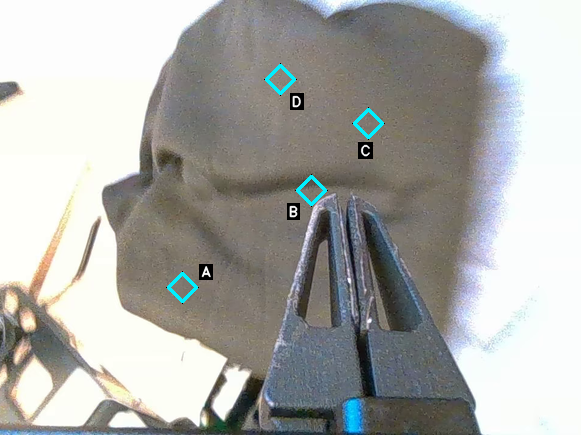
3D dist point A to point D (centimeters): 17.8
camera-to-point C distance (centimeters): 26.3
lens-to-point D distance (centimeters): 27.6
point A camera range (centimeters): 31.4
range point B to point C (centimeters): 6.1
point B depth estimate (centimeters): 27.8
